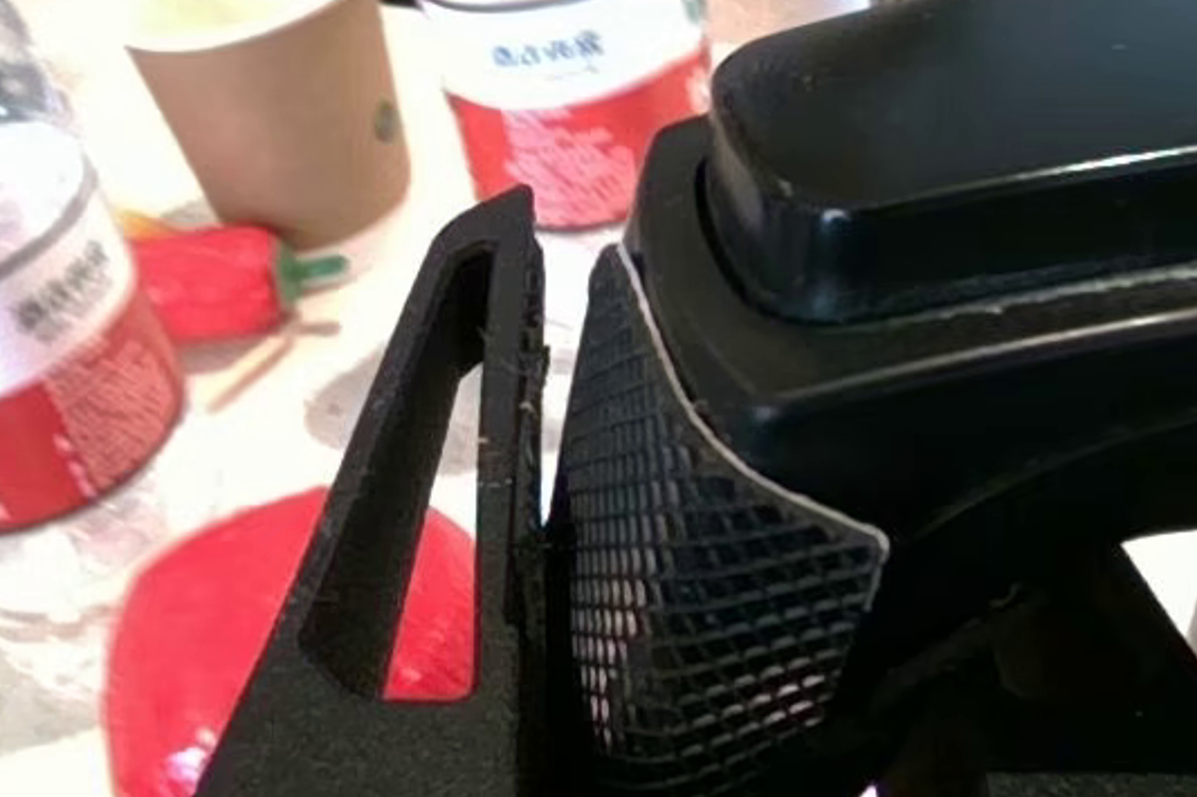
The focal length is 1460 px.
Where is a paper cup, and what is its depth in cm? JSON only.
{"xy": [266, 75], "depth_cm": 40.0}
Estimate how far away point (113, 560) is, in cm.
30.9
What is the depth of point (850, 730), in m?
0.080
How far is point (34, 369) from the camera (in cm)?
27.6
